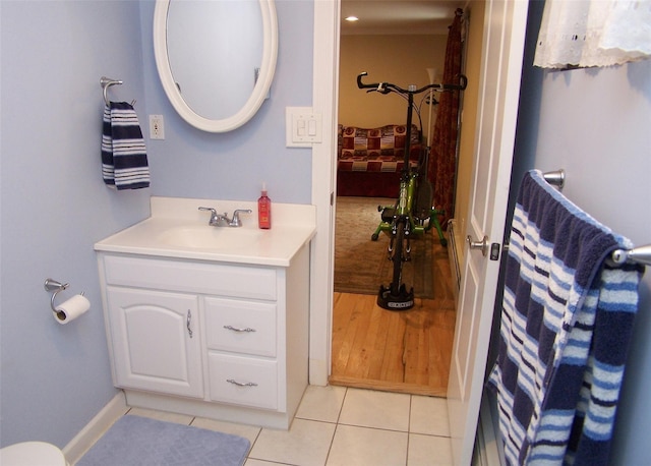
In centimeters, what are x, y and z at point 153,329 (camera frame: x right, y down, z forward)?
(-70, 39, 195)

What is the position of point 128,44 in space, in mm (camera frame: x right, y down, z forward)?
(-823, -789, 2002)

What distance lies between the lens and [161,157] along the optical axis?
2.20m

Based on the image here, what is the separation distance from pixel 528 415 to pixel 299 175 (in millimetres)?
1401

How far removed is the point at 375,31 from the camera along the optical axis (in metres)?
6.86

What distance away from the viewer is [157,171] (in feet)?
7.29

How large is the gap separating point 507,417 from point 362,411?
3.79 ft

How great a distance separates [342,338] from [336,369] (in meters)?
0.33

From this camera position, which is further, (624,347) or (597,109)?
(597,109)

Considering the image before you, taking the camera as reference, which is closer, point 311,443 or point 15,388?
point 15,388

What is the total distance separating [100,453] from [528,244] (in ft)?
5.81

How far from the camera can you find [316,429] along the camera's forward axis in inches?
79.8

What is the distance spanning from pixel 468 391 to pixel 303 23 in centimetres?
152

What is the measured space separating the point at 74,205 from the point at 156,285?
1.38 ft

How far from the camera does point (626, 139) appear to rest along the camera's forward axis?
0.83 m

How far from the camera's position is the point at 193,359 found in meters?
1.96

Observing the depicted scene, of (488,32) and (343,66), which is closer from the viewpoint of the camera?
(488,32)

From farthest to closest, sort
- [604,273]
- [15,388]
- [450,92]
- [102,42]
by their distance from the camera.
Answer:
[450,92]
[102,42]
[15,388]
[604,273]

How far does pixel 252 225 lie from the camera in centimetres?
217

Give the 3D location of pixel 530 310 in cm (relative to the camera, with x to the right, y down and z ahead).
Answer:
(40, 15, 94)

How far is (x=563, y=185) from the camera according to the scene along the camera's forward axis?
1.14 m

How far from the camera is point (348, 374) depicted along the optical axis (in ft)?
7.86

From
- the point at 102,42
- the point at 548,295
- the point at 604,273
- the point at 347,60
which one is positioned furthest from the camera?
the point at 347,60
